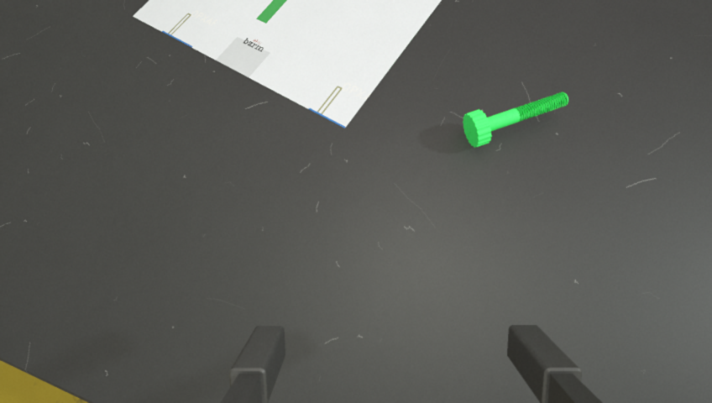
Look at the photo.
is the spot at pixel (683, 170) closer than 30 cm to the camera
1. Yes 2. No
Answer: 1
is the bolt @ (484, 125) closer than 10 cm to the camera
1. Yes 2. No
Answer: 2
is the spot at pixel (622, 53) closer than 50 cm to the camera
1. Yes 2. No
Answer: 1
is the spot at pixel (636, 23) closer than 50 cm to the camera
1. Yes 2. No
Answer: 1
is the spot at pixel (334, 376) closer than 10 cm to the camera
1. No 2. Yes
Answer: 1
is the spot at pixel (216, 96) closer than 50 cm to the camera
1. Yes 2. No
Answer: 1
